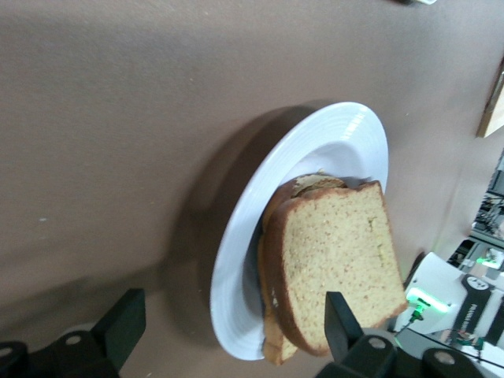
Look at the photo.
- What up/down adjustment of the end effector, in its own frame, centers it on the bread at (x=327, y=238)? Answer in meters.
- up 0.025 meters
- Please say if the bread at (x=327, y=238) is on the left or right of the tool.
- right
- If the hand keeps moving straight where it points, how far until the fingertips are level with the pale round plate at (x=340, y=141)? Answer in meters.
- 0.075 meters
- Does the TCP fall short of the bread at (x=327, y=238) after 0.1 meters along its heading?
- no
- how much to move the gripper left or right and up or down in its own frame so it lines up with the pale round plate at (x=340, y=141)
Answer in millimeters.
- right 75 millimeters and up 95 millimeters
